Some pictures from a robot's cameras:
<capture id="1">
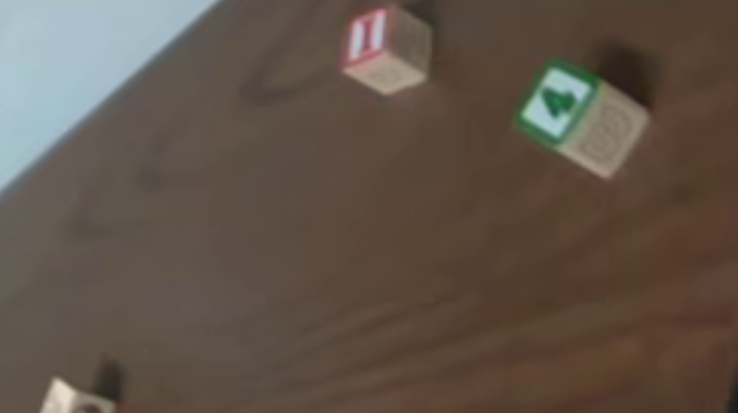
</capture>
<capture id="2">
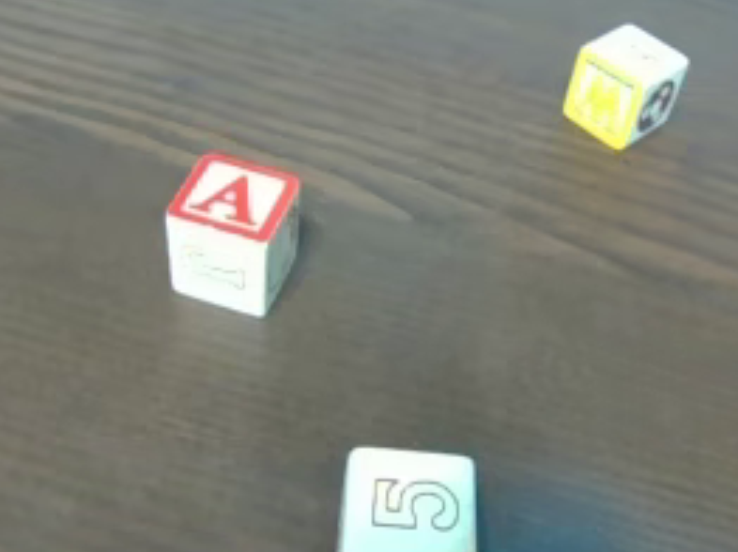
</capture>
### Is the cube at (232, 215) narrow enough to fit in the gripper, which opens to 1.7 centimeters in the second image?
no

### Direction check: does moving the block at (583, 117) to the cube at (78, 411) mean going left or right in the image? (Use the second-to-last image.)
left

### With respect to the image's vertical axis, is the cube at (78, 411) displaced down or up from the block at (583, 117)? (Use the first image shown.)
down

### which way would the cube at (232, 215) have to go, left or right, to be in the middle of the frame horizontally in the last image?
right

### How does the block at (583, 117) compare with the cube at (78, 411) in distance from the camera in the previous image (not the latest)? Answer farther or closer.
closer

